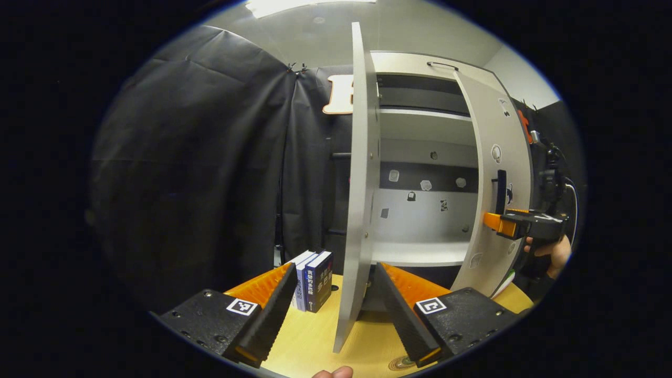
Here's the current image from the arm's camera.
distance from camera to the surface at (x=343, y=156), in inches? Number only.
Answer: 29.0
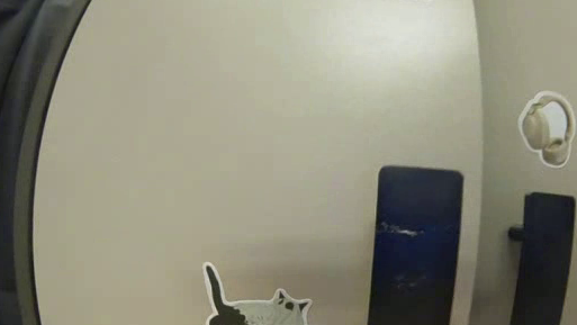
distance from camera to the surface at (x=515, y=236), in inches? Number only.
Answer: 6.3
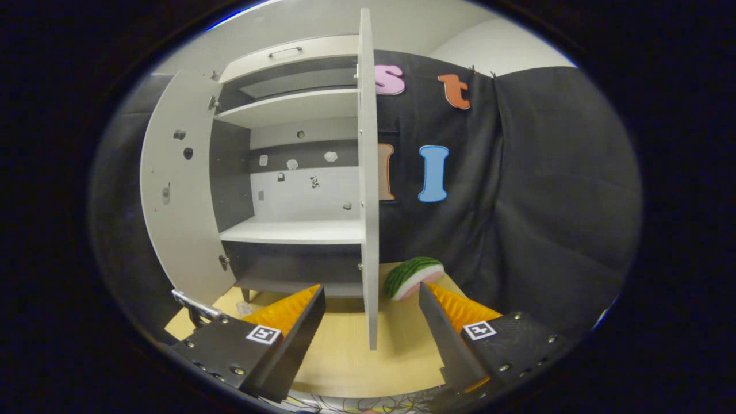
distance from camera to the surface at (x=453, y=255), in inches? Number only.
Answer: 38.0
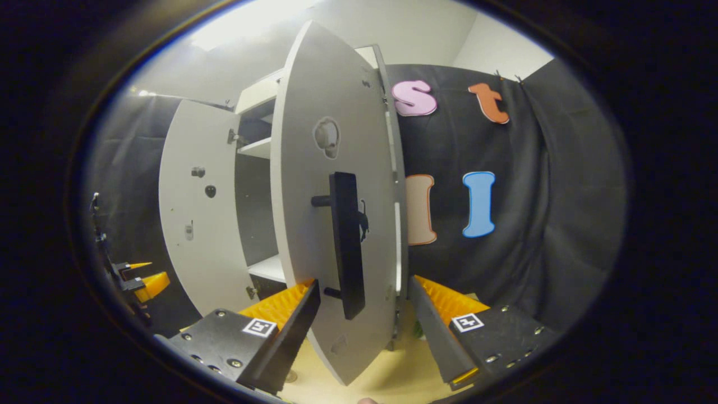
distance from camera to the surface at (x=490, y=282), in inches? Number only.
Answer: 25.1
